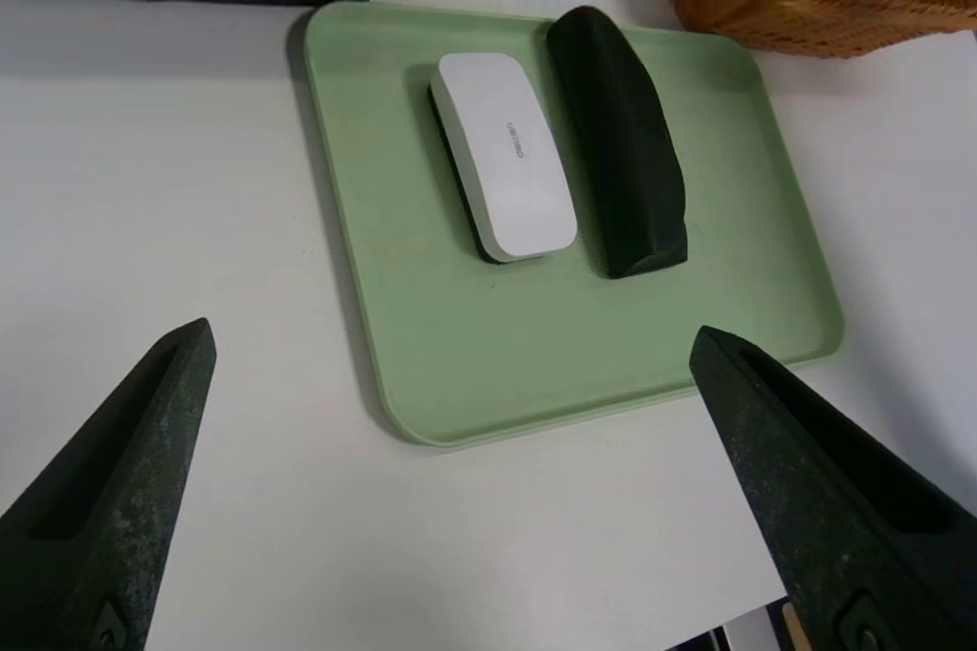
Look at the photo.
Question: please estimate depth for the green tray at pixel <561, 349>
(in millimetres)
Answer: 389 millimetres

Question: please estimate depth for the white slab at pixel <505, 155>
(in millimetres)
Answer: 366 millimetres

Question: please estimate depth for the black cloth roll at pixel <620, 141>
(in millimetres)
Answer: 401 millimetres

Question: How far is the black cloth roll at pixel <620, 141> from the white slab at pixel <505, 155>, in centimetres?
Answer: 8.7 centimetres

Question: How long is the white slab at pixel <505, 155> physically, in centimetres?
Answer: 12.9 centimetres

